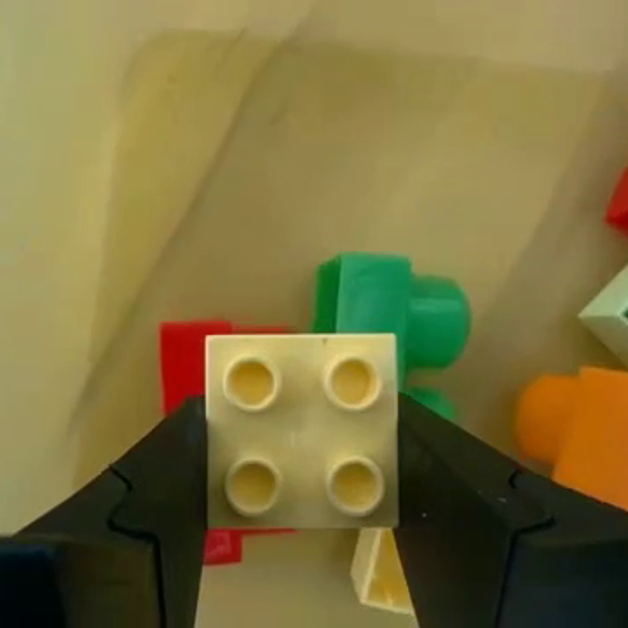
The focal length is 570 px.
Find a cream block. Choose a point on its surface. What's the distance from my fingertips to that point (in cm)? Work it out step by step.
Where the fingertips would meet: at (297, 418), depth ≈ 11.0 cm
Cream block: at (304, 430), depth ≈ 9.1 cm
Forward = object depth − fingertip depth = 9.1 − 11.0 = -1.9 cm
Right of the fingertips ≈ -0.1 cm
Down from the fingertips ≈ -0.1 cm
Distance = √(forward² + right² + down²) = √((-1.9)² + (-0.1)² + (-0.1)²) = 1.9 cm
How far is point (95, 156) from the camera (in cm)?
18.6
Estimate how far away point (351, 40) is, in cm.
18.5
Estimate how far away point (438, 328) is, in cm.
15.5
